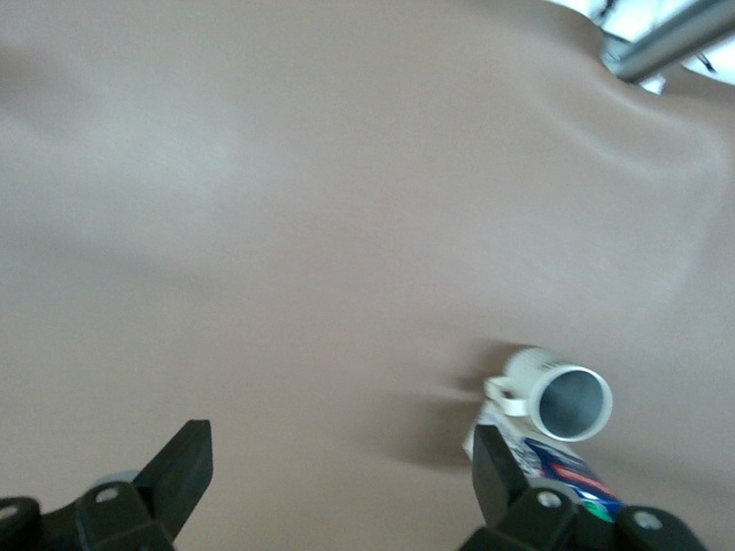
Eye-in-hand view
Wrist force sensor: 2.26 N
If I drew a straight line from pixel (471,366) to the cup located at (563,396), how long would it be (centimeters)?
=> 11.4
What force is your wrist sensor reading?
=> 2.26 N
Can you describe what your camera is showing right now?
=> A white mug lies on its side on top of a colourful box on a plain beige surface, with my black gripper fingers at the bottom and a metal pole in the top right corner.
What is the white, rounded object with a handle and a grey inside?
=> It is a mug.
